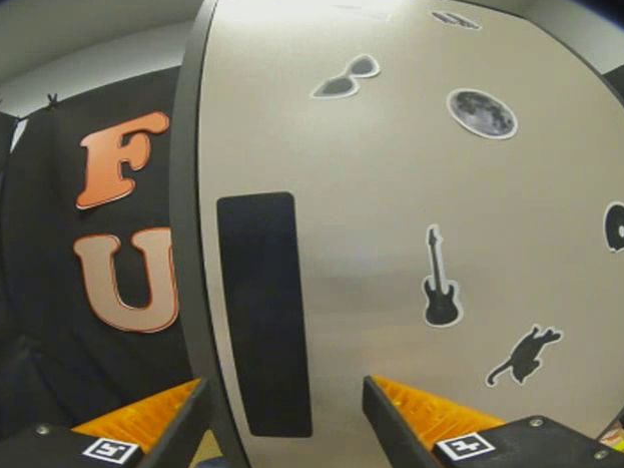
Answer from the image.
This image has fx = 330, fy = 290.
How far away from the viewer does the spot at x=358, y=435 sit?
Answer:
0.13 metres
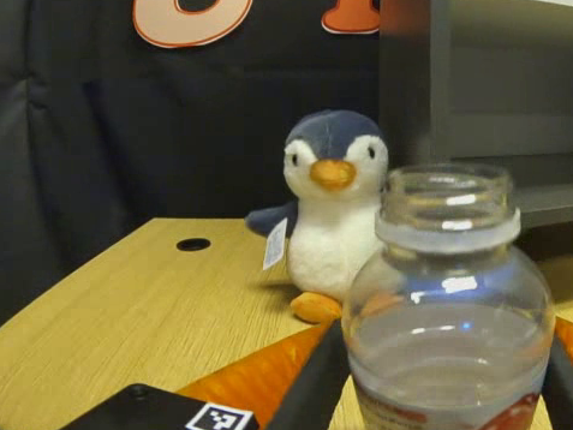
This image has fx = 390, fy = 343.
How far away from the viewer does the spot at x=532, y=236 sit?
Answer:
0.49 metres
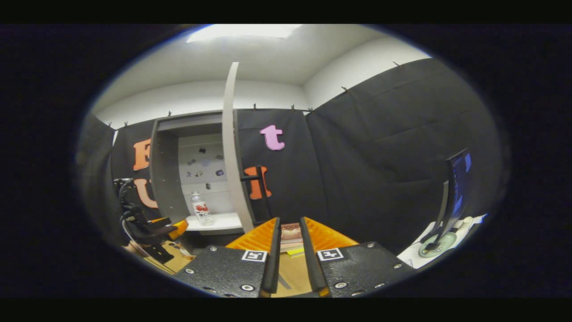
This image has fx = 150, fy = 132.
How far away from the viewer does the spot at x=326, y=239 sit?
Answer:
0.07 metres
